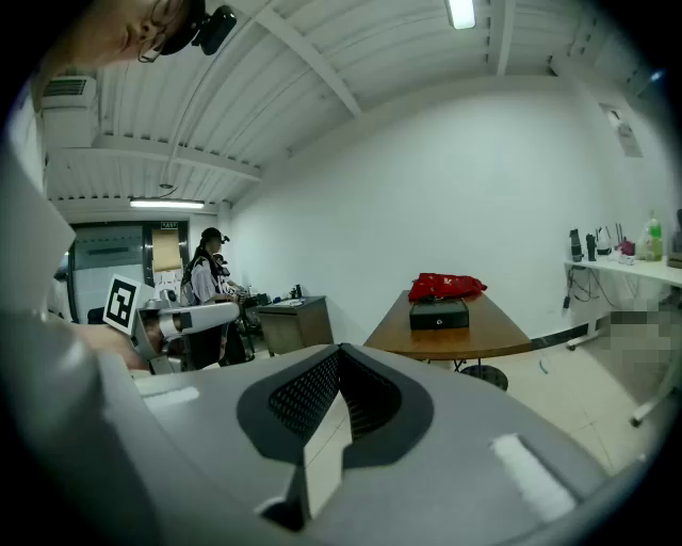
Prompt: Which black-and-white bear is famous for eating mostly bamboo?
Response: The giant panda

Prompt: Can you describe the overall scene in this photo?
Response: This is a wide, fisheye view of an indoor workspace with pale walls and a ribbed white ceiling. A table with a few items on it stands near the wall, and a shelf or desk holding bottles and small objects is on the right. People wearing caps with devices attached are on the left, and part of a gripper fills the foreground.

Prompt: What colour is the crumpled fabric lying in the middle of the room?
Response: Red

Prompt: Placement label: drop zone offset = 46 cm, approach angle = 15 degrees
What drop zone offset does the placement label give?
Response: 46 cm

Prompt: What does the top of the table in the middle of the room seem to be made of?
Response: Wood

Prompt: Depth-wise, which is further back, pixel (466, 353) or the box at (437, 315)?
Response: the box at (437, 315)

